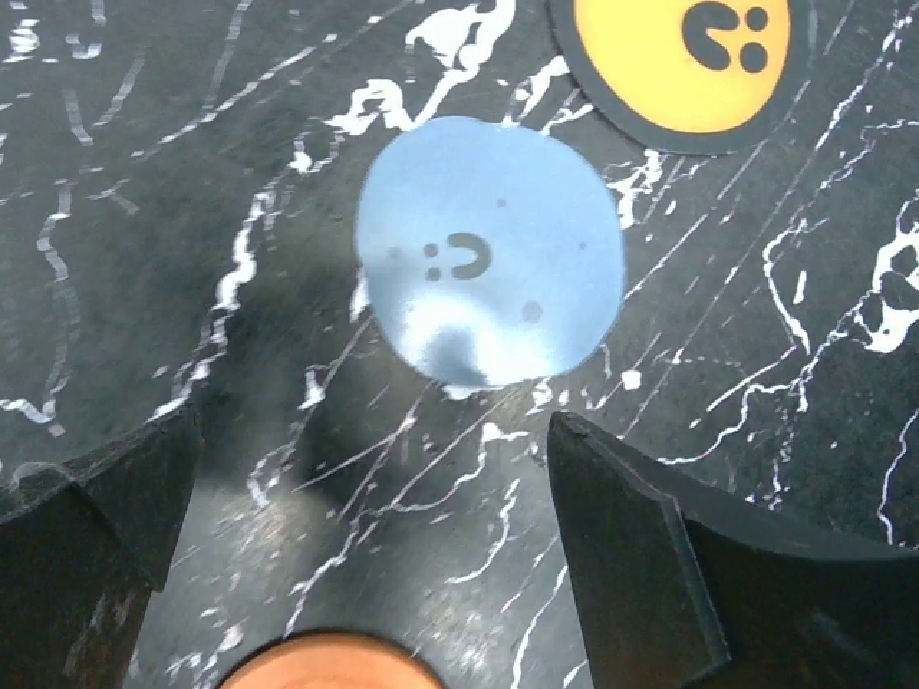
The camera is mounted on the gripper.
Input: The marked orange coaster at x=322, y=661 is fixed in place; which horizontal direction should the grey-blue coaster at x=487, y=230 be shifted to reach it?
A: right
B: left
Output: B
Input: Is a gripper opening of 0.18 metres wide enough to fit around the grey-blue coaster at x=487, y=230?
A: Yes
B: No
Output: A
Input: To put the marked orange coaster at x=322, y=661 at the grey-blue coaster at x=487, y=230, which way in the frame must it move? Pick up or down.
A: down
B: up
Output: B
